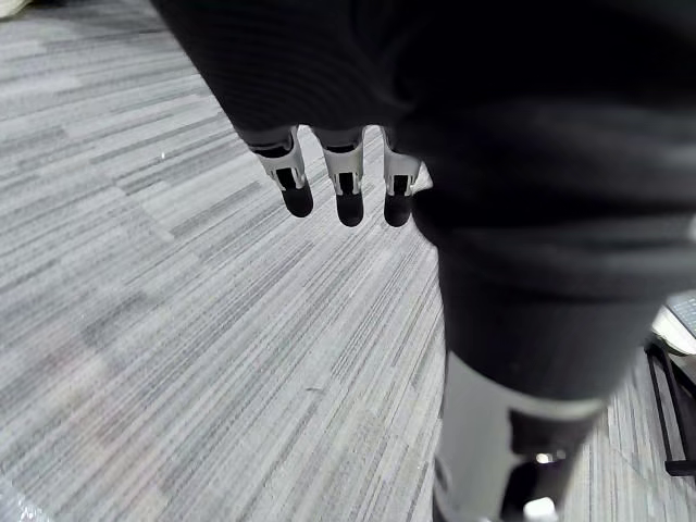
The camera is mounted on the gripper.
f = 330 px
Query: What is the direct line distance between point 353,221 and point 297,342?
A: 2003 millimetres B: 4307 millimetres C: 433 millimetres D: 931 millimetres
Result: C
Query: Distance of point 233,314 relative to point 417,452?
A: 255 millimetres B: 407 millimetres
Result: B
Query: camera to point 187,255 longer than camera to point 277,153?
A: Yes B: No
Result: A
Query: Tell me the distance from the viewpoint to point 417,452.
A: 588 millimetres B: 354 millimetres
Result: A
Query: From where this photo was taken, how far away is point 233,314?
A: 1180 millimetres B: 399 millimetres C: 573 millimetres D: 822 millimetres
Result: C
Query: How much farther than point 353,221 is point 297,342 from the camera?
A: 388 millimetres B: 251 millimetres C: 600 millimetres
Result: A
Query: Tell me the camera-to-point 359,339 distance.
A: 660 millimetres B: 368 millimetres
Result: A
